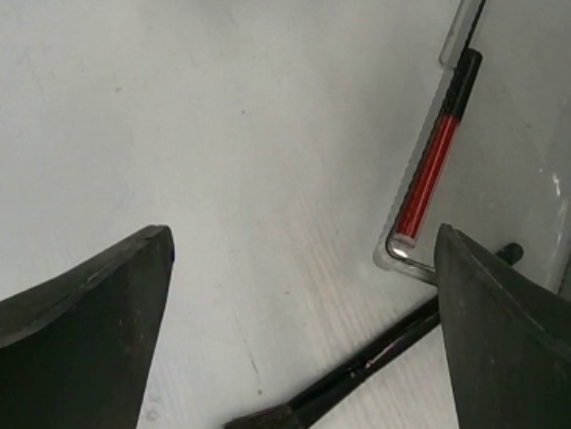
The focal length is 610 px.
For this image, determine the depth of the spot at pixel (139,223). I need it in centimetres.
33.9 centimetres
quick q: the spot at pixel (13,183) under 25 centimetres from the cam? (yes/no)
no
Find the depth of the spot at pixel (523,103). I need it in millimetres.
360 millimetres
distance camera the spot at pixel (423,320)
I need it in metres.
0.328 metres
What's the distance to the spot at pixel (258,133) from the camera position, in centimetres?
35.1 centimetres
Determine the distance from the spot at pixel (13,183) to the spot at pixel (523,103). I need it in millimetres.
297 millimetres
